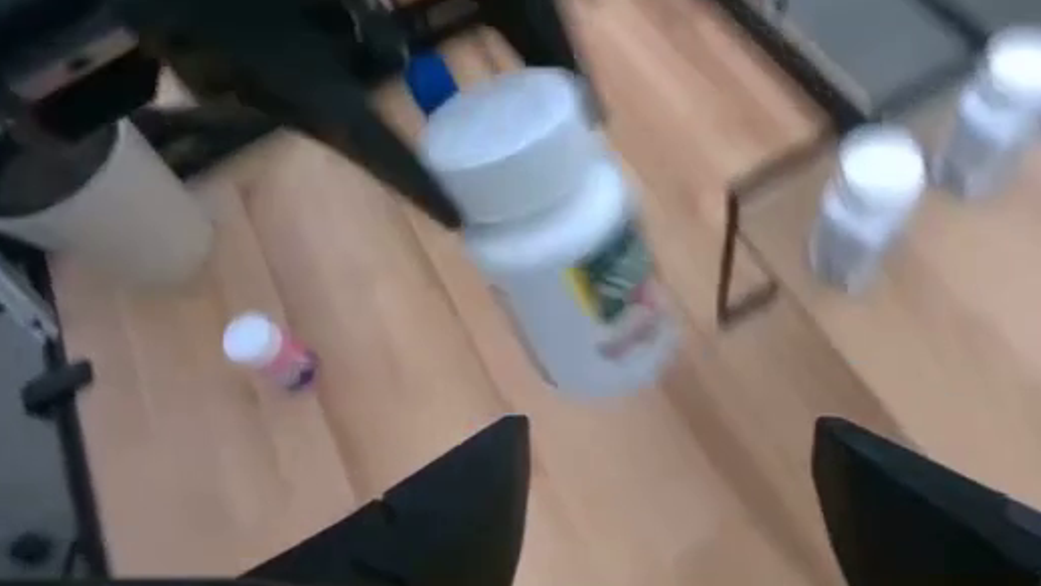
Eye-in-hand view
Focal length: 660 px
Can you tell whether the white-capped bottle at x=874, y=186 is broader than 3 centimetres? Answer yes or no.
yes

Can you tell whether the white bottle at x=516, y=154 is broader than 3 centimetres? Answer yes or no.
yes

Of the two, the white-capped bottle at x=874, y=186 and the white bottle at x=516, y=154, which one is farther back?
the white-capped bottle

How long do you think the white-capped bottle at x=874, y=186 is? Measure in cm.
9 centimetres

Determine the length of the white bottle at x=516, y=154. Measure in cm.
9 centimetres

